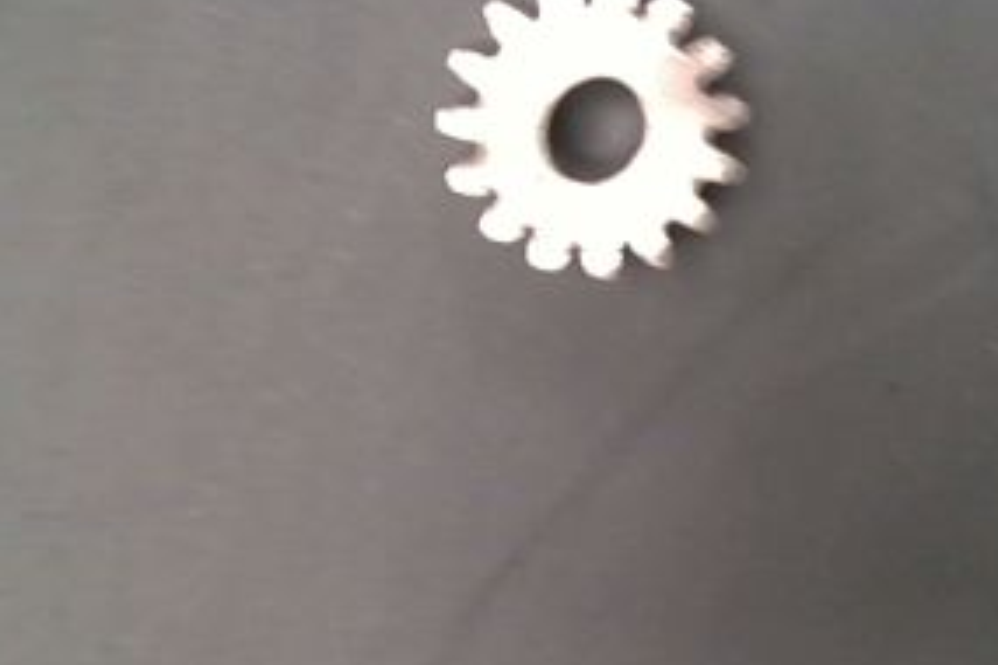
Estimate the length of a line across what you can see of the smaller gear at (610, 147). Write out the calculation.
Physical size ≈ 4.0 cm
Edge pixels: (492, 9), (679, 227)
Size in the image = √((679 - 492)² + (227 - 9)²) = 287 px
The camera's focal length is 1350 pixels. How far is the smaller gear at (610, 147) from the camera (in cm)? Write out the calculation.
Distance = focal length · physical size / size in the image = 1350 · 4.0 / 287 = 18.8 cm
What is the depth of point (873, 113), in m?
0.211
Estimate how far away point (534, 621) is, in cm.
24.4
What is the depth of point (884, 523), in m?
0.236
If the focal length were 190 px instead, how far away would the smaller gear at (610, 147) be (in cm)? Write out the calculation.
Distance = focal length · physical size / size in the image = 190 · 4.0 / 287 = 2.6 cm
